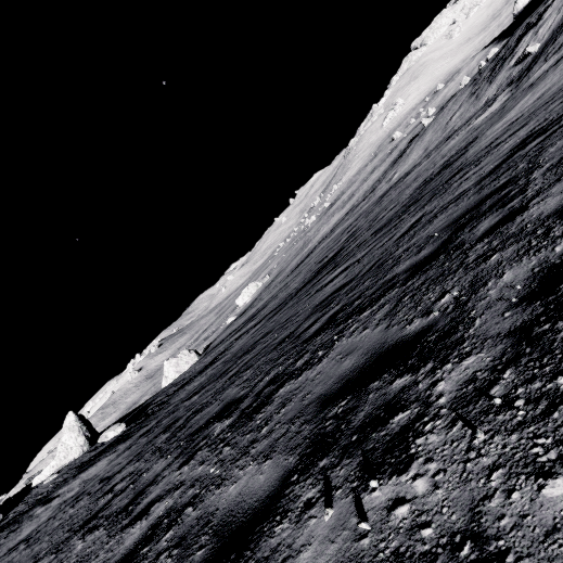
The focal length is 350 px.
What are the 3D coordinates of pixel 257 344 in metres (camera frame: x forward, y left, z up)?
(11.35, 0.79, -2.07)

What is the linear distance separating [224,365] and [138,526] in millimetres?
9414

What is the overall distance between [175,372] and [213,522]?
41.1 meters

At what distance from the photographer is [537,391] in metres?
1.63

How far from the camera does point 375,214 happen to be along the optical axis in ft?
70.8

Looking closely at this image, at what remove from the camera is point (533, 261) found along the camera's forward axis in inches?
106

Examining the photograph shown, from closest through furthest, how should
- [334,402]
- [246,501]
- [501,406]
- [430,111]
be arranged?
1. [501,406]
2. [246,501]
3. [334,402]
4. [430,111]

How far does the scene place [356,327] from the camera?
4.64 metres

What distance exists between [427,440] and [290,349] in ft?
15.7

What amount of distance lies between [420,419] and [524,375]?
23.9 inches

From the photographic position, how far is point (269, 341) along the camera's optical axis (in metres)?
9.90

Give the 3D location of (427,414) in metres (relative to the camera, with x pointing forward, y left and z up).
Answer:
(2.06, -0.86, -0.79)

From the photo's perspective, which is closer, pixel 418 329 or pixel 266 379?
pixel 418 329

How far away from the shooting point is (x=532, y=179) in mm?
4751

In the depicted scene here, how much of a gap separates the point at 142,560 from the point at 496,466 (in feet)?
11.3

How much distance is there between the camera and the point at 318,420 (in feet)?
10.1

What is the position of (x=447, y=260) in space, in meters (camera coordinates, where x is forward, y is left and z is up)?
(4.28, -2.02, 0.25)

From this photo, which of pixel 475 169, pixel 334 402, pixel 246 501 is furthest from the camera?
pixel 475 169

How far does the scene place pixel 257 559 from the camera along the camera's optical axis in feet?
6.77

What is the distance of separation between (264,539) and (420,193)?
14315 mm

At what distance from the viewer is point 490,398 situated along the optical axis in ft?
5.92

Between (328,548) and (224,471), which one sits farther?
(224,471)

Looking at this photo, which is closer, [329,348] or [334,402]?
[334,402]
